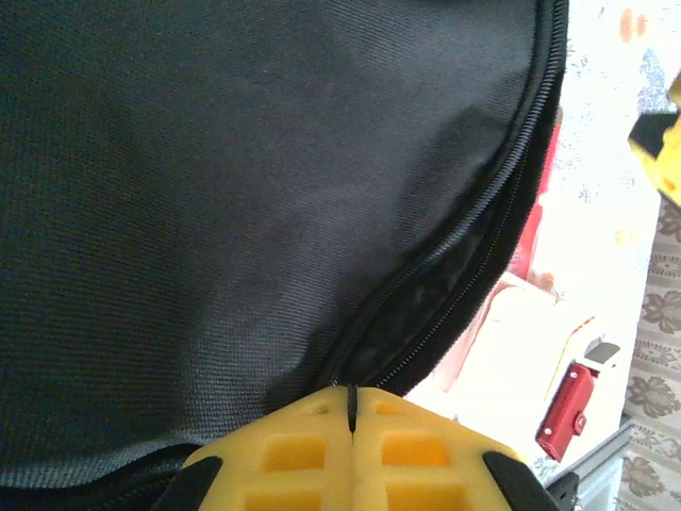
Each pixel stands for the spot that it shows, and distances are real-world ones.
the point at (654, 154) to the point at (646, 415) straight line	65.7 centimetres
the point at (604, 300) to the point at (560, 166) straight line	22.7 centimetres
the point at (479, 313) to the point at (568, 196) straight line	19.5 centimetres
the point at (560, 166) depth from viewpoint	40.1 centimetres
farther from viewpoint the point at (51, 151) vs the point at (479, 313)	The point at (479, 313)
